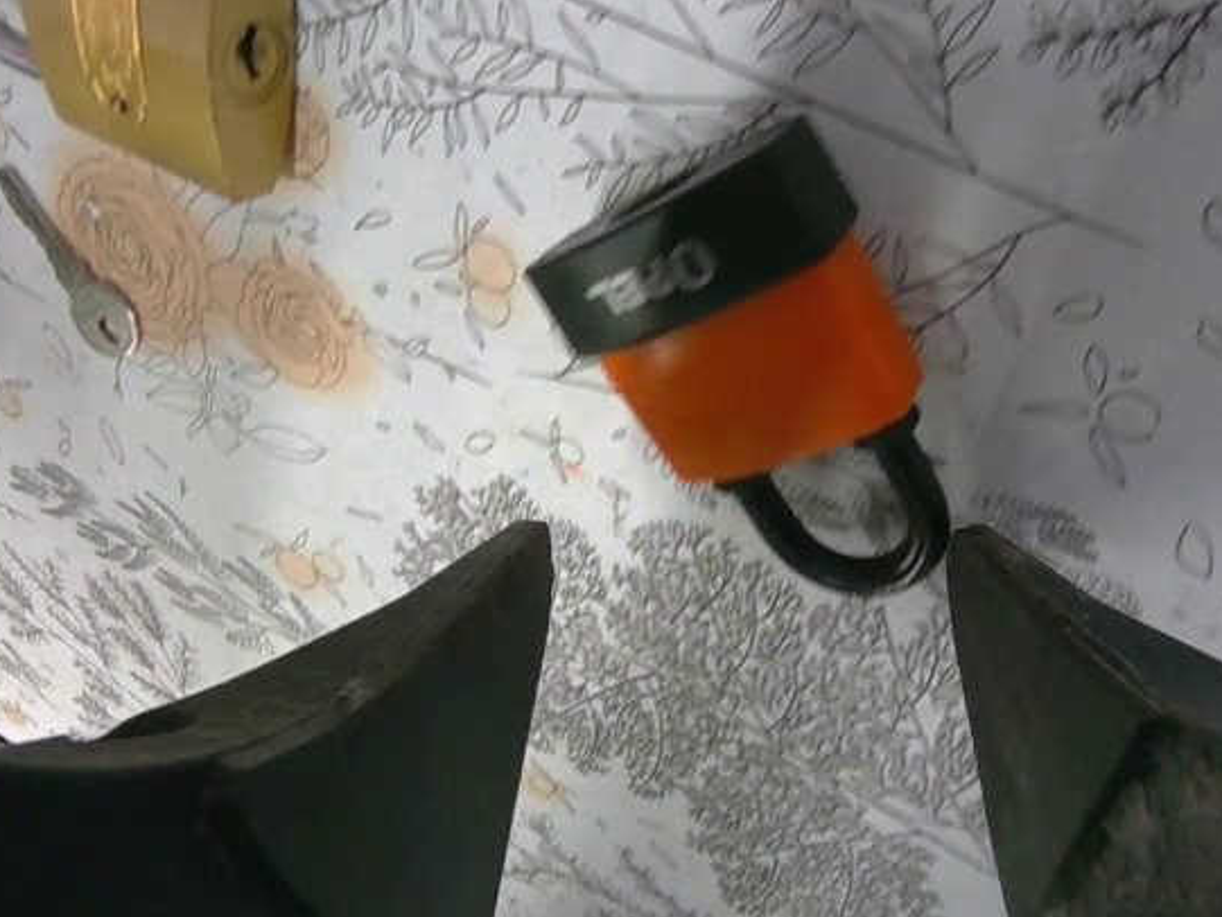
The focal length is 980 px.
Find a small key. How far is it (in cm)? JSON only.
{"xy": [102, 315], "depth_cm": 21.1}
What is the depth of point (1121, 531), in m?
0.148
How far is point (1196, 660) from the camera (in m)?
0.092
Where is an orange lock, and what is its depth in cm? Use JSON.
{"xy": [714, 287], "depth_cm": 12.6}
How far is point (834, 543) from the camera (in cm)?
16.9
